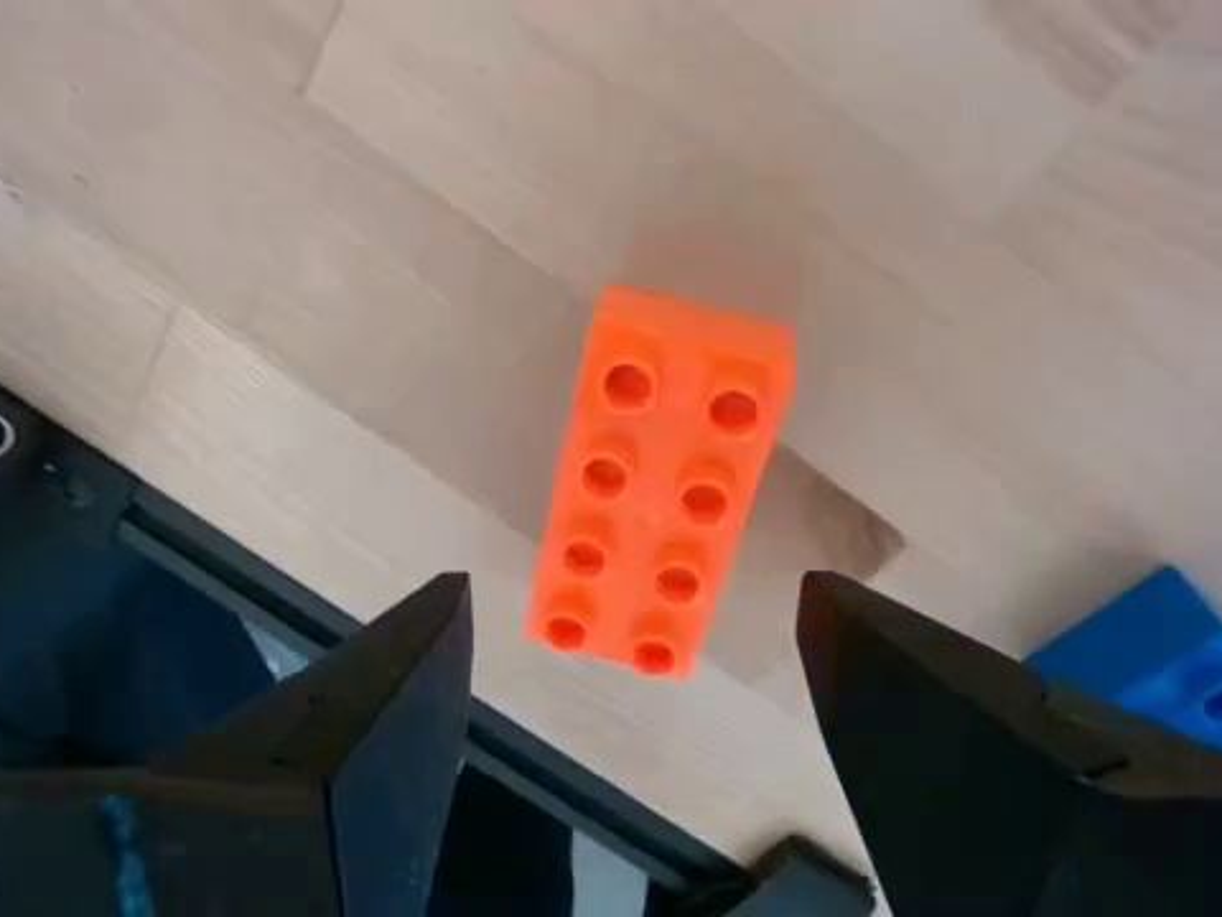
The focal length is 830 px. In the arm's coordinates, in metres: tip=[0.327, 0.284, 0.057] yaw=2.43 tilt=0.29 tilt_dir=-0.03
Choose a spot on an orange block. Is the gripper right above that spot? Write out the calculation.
Orange block: pixel (658, 480)
Where the gripper would land: (665, 473)
Error right in the picture ~ -0.001 m
Error up in the picture ~ -0.002 m
Picture right, in the arm's axes = (cos(yaw), sin(yaw)) = (cos(2.43), sin(2.43)) = (-0.757, 0.653)
Picture up, in the arm's axes = (-sin(yaw), cos(yaw)) = (-0.653, -0.757)
Move = error right * picture right + error up * picture up = -0.001 * (-0.757, 0.653) + (-0.002) * (-0.653, -0.757) = (0.002, 0.001) m
Goal = tip + move = (0.327, 0.284) + (0.002, 0.001) = (0.329, 0.285) m
Length of the move = sqrt(0.002**2 + 0.001**2) = 0.002 m
Lined up (within 0.02 m)? 0.002 < 0.02, so yes
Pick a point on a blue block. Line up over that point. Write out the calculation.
Blue block: pixel (1213, 689)
Where the gripper would land: (665, 473)
Error right in the picture ~ 0.094 m
Error up in the picture ~ -0.030 m
Picture right, in the arm's axes = (cos(yaw), sin(yaw)) = (cos(2.43), sin(2.43)) = (-0.757, 0.653)
Picture up, in the arm's axes = (-sin(yaw), cos(yaw)) = (-0.653, -0.757)
Move = error right * picture right + error up * picture up = 0.094 * (-0.757, 0.653) + (-0.030) * (-0.653, -0.757) = (-0.052, 0.084) m
Goal = tip + move = (0.327, 0.284) + (-0.052, 0.084) = (0.275, 0.368) m
Length of the move = sqrt((-0.052)**2 + 0.084**2) = 0.099 m
Lined up before moving (within 0.02 m)? 0.099 >= 0.02, so no
